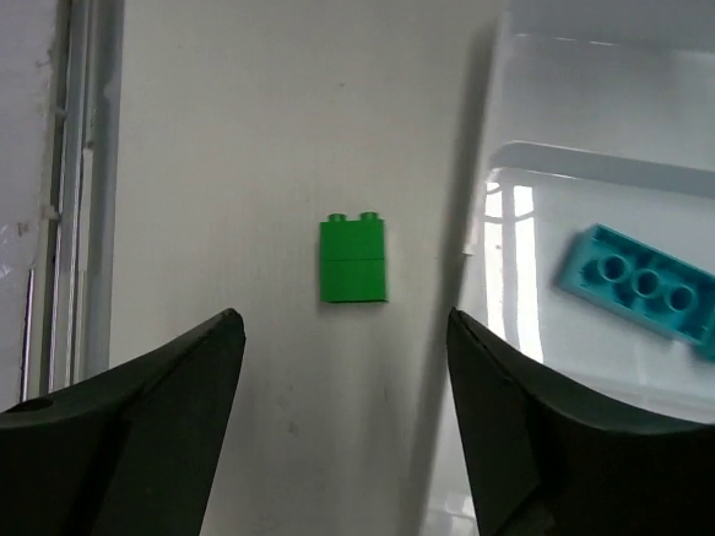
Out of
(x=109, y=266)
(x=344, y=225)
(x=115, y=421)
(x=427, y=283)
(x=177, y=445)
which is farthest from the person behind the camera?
(x=109, y=266)

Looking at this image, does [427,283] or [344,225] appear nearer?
[344,225]

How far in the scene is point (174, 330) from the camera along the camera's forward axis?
0.269m

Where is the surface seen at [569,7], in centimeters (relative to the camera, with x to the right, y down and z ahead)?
(10.5, -12.8, 23.3)

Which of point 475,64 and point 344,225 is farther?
point 475,64

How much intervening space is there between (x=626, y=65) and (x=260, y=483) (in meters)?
0.295

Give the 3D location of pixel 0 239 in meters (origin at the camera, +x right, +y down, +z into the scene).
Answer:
(-0.210, -0.017, 0.282)

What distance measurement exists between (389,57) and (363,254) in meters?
0.121

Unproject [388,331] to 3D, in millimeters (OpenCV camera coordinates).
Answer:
(16, 34, 255)

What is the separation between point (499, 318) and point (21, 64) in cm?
32.0

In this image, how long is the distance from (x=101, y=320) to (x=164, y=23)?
181mm

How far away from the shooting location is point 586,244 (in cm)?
22.5

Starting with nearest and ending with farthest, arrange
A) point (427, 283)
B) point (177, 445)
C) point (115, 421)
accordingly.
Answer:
point (115, 421), point (177, 445), point (427, 283)

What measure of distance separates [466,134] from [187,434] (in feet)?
0.702

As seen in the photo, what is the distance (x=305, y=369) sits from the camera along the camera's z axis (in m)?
0.258

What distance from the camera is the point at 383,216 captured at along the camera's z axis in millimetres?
261

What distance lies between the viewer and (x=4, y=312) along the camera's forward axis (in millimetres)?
277

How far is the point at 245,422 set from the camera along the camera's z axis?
25.9 centimetres

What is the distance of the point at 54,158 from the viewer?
29.1 cm

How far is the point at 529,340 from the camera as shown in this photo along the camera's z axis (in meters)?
0.242

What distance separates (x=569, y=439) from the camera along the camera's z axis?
0.064 metres

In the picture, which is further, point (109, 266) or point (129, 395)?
point (109, 266)

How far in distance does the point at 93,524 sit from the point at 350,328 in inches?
7.48
